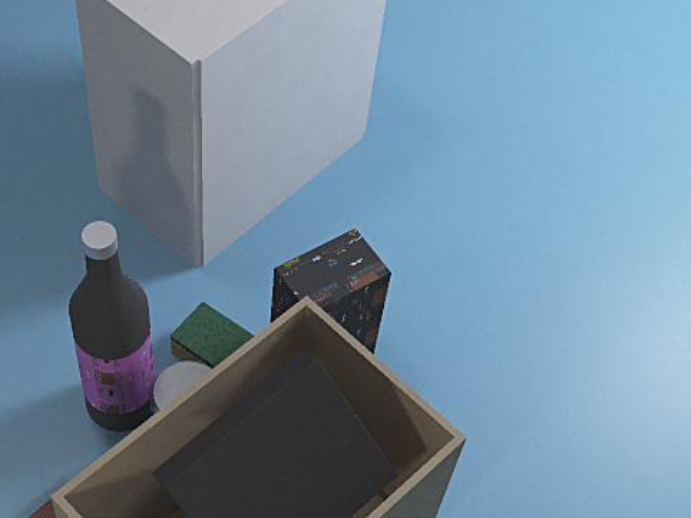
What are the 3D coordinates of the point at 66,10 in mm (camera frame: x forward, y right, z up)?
(1619, -376, 335)

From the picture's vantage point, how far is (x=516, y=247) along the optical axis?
1.46 m

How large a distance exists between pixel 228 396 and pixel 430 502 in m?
0.21

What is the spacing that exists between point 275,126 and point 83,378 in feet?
1.15

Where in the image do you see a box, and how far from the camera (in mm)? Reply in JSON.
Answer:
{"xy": [277, 472], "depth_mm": 1003}

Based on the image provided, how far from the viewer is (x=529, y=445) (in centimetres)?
130.2

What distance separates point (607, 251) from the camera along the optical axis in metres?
1.46

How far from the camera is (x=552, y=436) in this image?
131.0 cm

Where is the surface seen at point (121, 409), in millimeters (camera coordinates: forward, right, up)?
(1225, -231, -155)

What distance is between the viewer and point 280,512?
3.313 feet

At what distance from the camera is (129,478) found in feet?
3.50

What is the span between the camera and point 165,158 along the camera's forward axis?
127.8 cm

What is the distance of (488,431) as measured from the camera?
1307 mm
